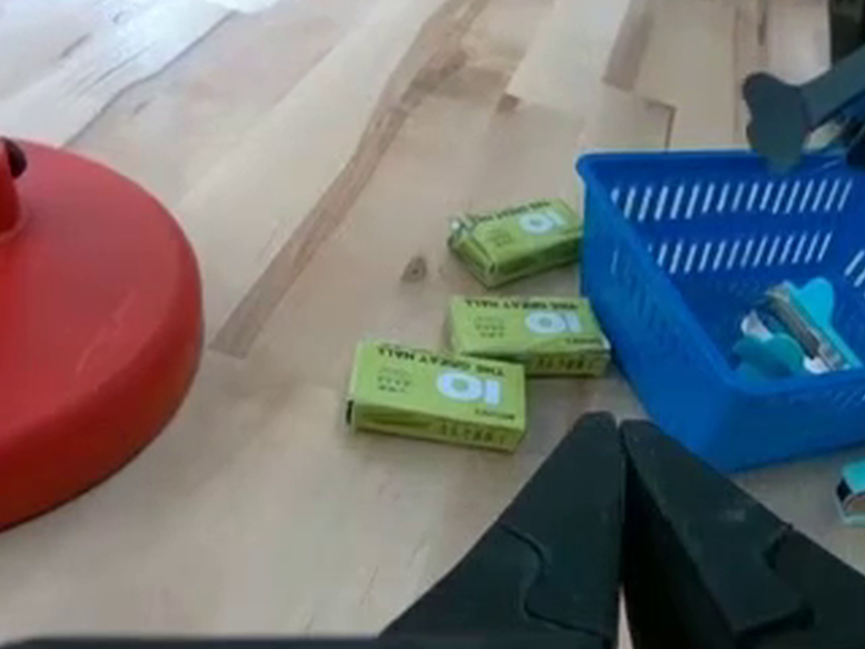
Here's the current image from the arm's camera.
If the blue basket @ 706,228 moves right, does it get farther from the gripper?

Yes.

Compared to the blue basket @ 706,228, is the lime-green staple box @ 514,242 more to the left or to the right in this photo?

Left.

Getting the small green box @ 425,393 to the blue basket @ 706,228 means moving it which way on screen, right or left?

Right.

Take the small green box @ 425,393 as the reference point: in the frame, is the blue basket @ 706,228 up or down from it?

Up.

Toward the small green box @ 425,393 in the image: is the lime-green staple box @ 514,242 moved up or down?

Down.

